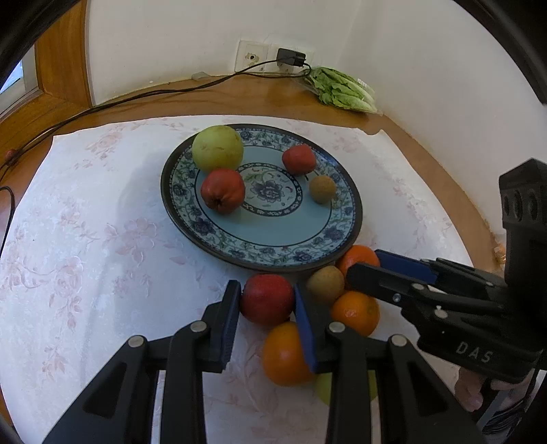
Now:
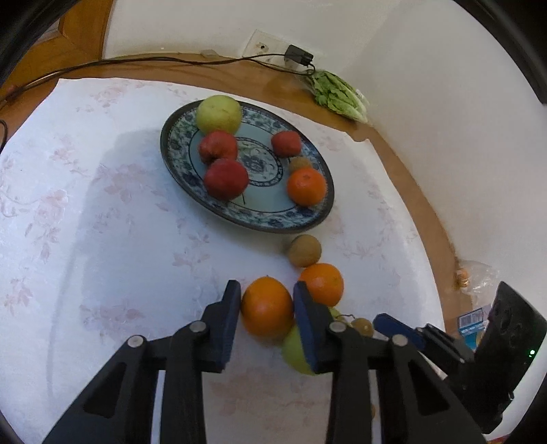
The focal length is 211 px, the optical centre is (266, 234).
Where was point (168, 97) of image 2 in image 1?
[166, 134]
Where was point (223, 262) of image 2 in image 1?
hidden
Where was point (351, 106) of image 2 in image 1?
[356, 97]
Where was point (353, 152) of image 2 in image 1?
[370, 148]
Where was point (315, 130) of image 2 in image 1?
[326, 133]
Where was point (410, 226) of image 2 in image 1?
[442, 216]
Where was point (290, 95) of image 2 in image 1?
[292, 101]
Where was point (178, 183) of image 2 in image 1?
[186, 235]
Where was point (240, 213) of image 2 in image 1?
[261, 254]
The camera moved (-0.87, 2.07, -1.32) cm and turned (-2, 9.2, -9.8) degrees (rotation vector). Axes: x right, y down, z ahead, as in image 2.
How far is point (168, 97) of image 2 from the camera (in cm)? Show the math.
Same point in image 1: (166, 134)
Lens distortion: too large to triangulate
Estimated depth ≈ 20.0 cm
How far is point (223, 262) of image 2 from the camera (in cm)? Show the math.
Same point in image 1: hidden, so can't triangulate
Estimated depth ≈ 14.0 cm
